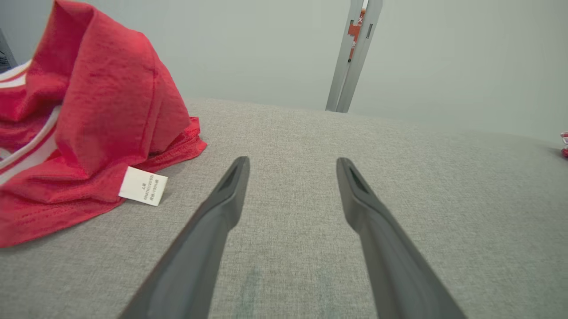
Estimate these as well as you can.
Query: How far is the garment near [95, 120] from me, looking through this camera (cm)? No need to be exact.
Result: around 15 cm
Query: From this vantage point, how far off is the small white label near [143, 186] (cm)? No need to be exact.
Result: around 18 cm
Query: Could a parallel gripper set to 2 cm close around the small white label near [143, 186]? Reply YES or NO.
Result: NO
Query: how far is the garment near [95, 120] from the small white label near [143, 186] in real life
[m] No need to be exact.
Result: around 0.06 m
